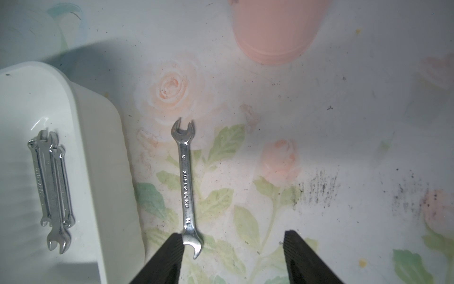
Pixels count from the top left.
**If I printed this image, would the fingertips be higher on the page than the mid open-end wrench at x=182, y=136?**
No

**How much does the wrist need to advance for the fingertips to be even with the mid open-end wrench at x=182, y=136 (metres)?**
0.108 m

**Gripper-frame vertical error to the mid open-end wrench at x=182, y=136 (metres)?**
0.013 m up

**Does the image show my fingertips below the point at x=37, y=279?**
No

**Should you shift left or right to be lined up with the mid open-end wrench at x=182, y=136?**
Left

